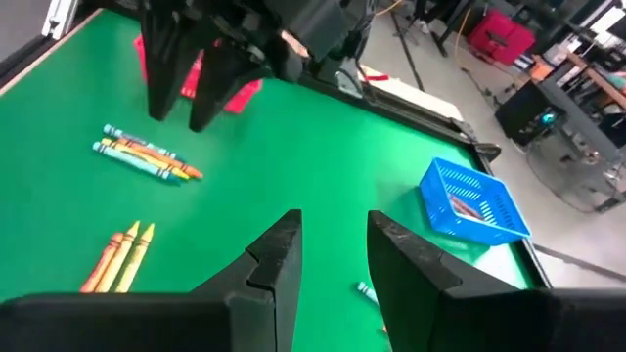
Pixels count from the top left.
Is the blue crayon near [101, 148] beyond a 20 cm straight-line reach from the fingertips of the gripper? Answer yes or no. Answer: yes
Should the robot move its gripper left or right to line up with the red-orange crayon near [190, 170]? Answer: left
Would the fingertips stop short of being level with the red-orange crayon near [190, 170] if the gripper moved 10 cm the way it points? Answer yes or no. Answer: yes
